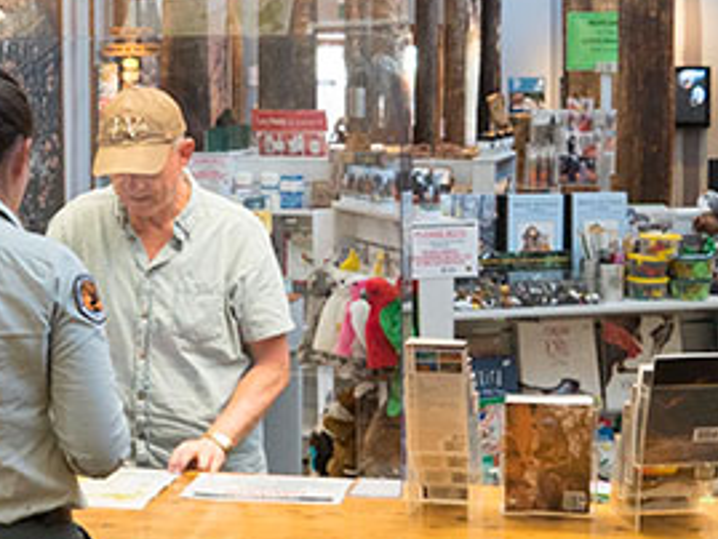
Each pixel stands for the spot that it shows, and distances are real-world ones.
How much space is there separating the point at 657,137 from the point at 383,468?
3968 mm

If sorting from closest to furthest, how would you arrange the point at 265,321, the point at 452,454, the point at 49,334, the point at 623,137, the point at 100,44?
the point at 49,334 < the point at 452,454 < the point at 265,321 < the point at 100,44 < the point at 623,137

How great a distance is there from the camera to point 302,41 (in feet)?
21.3

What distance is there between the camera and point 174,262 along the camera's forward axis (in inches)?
184

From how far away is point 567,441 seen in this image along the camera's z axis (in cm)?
389

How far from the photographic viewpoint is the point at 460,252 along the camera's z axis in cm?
602

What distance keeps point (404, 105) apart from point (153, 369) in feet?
7.63

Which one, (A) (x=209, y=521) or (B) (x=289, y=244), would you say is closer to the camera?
(A) (x=209, y=521)

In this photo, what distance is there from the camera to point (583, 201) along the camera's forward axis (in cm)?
667

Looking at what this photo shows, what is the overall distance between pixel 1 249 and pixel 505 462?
1167 millimetres

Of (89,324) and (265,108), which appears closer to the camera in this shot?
(89,324)

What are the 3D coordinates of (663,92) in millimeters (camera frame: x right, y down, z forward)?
(1426, -834, 9577)

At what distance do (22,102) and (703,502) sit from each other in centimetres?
153

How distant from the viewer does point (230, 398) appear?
468 centimetres

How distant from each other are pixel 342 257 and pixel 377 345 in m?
0.68

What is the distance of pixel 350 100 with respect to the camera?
6.60 metres

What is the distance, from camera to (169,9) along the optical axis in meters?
6.38

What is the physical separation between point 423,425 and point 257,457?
0.95 metres

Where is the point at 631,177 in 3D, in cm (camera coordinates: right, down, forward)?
(127, -43, 948)

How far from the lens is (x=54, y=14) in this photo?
6522 mm

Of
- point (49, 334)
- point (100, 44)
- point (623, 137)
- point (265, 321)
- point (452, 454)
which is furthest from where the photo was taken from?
point (623, 137)

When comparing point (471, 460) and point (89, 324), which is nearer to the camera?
point (89, 324)

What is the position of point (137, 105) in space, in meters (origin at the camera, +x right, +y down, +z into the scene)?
(-0.50, -0.37, 4.54)
